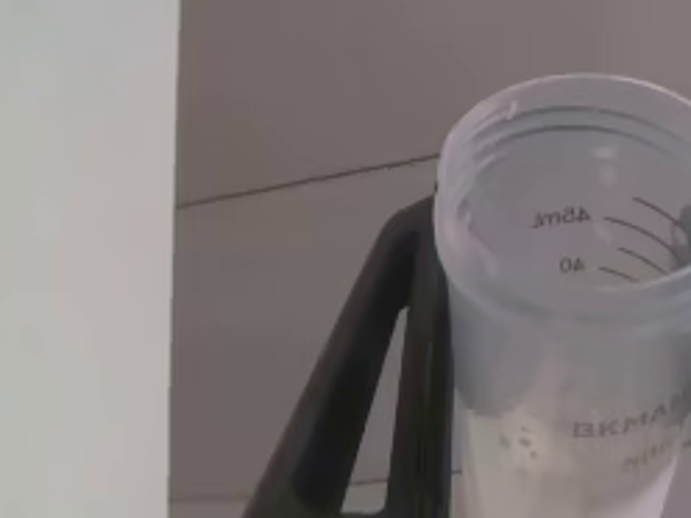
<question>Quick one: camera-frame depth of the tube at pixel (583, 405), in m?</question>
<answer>0.102 m</answer>
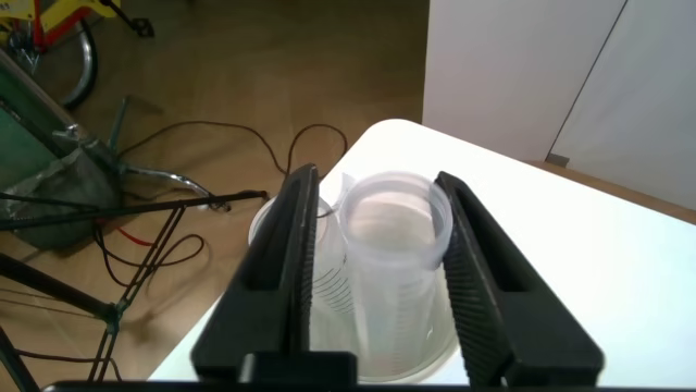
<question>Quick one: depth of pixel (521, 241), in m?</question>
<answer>0.223 m</answer>
